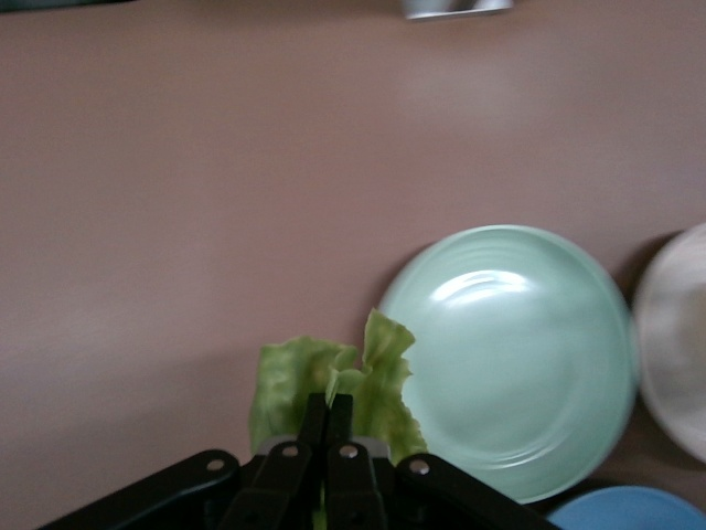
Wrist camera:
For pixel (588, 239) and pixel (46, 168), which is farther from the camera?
pixel (588, 239)
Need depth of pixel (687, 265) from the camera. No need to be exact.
roughly 351 millimetres
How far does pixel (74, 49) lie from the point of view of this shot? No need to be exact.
roughly 312 millimetres
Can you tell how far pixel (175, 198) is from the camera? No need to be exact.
roughly 309 millimetres
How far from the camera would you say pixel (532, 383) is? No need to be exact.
roughly 317 millimetres
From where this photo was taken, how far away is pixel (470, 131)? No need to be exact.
roughly 348 millimetres
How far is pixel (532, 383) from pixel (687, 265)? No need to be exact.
roughly 172 millimetres
